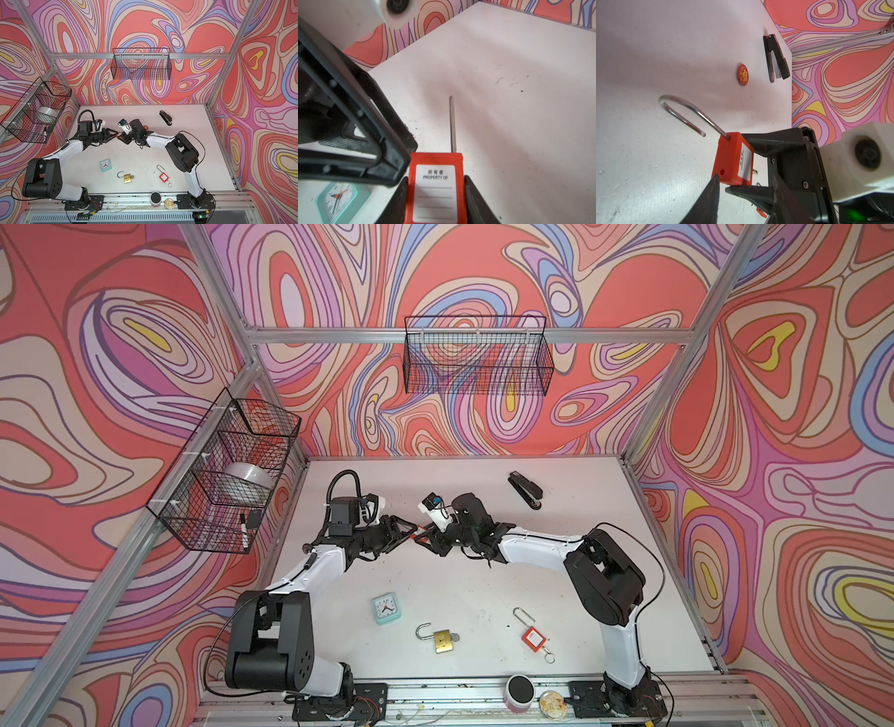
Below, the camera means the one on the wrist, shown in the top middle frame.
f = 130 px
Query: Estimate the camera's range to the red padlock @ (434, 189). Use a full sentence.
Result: The image puts the red padlock @ (434, 189) at a depth of 81 mm.
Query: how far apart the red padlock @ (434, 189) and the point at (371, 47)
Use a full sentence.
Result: The red padlock @ (434, 189) and the point at (371, 47) are 497 mm apart.
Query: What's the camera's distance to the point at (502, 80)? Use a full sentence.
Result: In this image, the depth of the point at (502, 80) is roughly 265 mm.
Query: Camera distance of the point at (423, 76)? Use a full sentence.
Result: The z-distance from the camera to the point at (423, 76) is 320 mm.
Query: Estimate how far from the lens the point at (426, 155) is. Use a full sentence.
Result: The image puts the point at (426, 155) at a depth of 90 mm.
